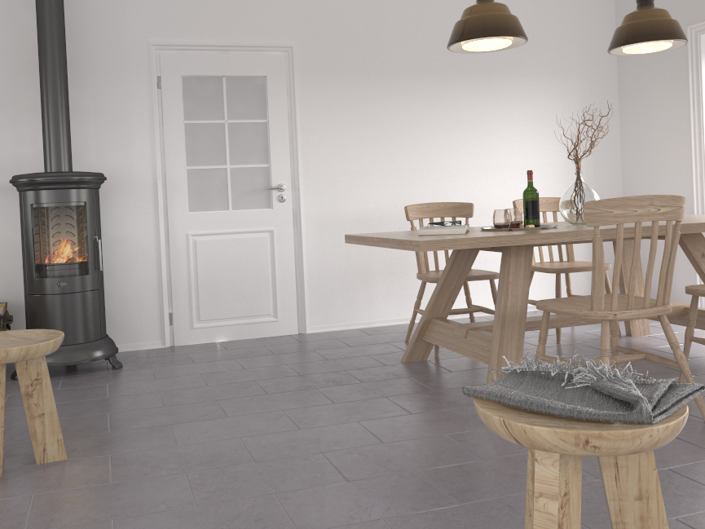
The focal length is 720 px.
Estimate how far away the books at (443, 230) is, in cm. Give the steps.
Endpoints: (418, 230), (469, 228)
Real size ≈ 25.9 cm
Apparent size = √((469 - 418)² + (230 - 228)²) = 51 px
Depth = focal length × real size / apparent size = 720 × 25.9 / 51 = 365.6 cm
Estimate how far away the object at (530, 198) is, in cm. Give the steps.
Endpoints: (530, 170), (532, 226)
Real size ≈ 29.3 cm
Apparent size = √((532 - 530)² + (226 - 170)²) = 56 px
Depth = focal length × real size / apparent size = 720 × 29.3 / 56 = 376.7 cm
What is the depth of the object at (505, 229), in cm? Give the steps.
Endpoints: (480, 228), (557, 226)
Real size ≈ 39.8 cm
Apparent size = √((557 - 480)² + (228 - 226)²) = 77 px
Depth = focal length × real size / apparent size = 720 × 39.8 / 77 = 372.2 cm
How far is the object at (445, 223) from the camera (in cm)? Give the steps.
Endpoints: (428, 224), (461, 223)
Real size ≈ 16.8 cm
Apparent size = √((461 - 428)² + (224 - 223)²) = 33 px
Depth = focal length × real size / apparent size = 720 × 16.8 / 33 = 366.5 cm
